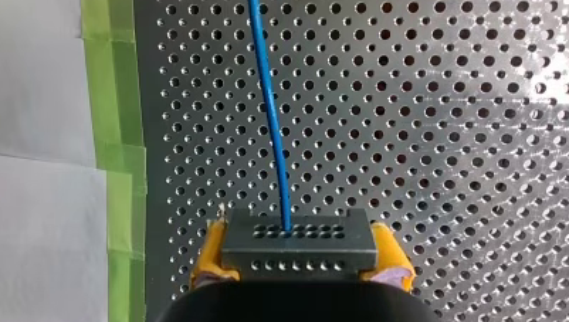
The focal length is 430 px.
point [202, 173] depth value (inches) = 15.8
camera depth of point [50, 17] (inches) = 15.6
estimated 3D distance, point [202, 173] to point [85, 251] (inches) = 6.1
